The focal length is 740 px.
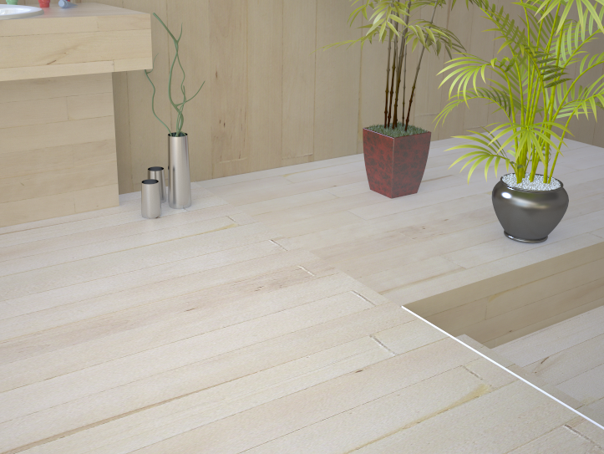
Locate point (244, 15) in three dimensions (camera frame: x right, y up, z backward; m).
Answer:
(-0.24, 0.90, -3.08)

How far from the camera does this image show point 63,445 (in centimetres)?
155

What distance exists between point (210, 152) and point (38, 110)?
82 centimetres

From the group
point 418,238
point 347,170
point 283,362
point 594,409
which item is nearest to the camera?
point 283,362

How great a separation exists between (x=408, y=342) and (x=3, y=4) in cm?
171

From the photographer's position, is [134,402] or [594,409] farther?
[594,409]

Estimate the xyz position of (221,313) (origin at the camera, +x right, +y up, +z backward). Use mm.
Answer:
(-225, -242, -2091)

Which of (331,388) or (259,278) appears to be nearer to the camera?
(331,388)

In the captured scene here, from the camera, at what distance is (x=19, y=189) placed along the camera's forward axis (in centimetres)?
266

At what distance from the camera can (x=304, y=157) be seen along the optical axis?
3496 mm

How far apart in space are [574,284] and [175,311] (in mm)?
1411

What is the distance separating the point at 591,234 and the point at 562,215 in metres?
0.23

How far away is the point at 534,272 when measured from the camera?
97.4 inches

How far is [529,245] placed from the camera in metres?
2.60

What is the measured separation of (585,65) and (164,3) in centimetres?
277

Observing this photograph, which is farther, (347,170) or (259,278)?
(347,170)

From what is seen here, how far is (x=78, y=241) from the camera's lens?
2560 mm

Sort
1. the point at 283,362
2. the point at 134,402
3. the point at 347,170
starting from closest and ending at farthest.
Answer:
1. the point at 134,402
2. the point at 283,362
3. the point at 347,170

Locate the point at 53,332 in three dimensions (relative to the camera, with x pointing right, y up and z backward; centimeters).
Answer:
(-66, -28, -198)

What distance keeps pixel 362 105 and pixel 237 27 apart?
0.81 m

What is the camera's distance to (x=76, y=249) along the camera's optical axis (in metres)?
2.49

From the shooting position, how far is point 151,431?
1599 millimetres

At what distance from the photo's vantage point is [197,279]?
7.53ft
